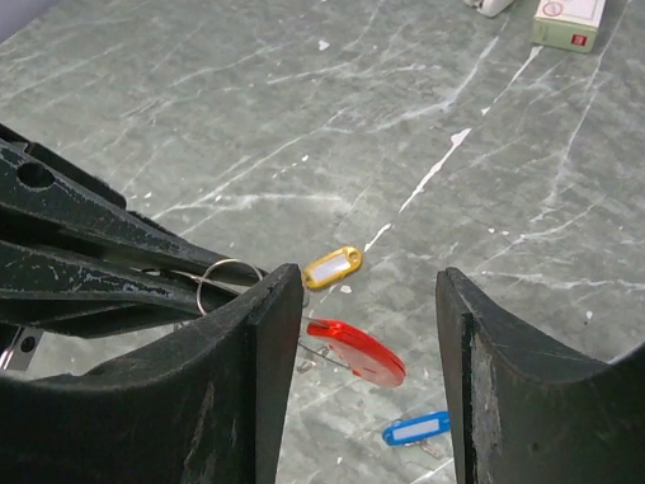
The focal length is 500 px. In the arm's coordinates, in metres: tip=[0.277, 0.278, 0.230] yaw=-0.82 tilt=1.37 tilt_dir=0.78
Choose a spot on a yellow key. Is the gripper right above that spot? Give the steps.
Yellow key: at (330, 268)
Spot straight below the gripper: (424, 389)
Offset right in the image: about -0.069 m
Offset up in the image: about 0.090 m
Image right, in the arm's axes = (cos(yaw), sin(yaw)) = (cos(-0.82), sin(-0.82)) = (0.682, -0.731)
Image up, in the arm's axes = (-sin(yaw), cos(yaw)) = (0.731, 0.682)
Move = offset right * image right + offset up * image up = -0.069 * (0.682, -0.731) + 0.090 * (0.731, 0.682) = (0.019, 0.112) m
Target = tip + move = (0.277, 0.278) + (0.019, 0.112) = (0.296, 0.390) m
Distance to move = sqrt(0.019^2 + 0.112^2) = 0.114 m
Lined up (within 0.02 m)? 0.114 >= 0.02, so no
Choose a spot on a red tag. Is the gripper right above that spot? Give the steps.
Red tag: at (356, 353)
Spot straight below the gripper: (424, 389)
Offset right in the image: about -0.014 m
Offset up in the image: about -0.014 m (measured parallel to the ground, though from here the point appears above the landing spot)
Image right, in the arm's axes = (cos(yaw), sin(yaw)) = (cos(-0.82), sin(-0.82)) = (0.682, -0.731)
Image up, in the arm's axes = (-sin(yaw), cos(yaw)) = (0.731, 0.682)
Move = offset right * image right + offset up * image up = -0.014 * (0.682, -0.731) + (-0.014) * (0.731, 0.682) = (-0.020, 0.001) m
Target = tip + move = (0.277, 0.278) + (-0.020, 0.001) = (0.257, 0.279) m
Distance to move = sqrt((-0.020)^2 + 0.001^2) = 0.02002 m
Lined up (within 0.02 m)? 0.02002 >= 0.02, so no
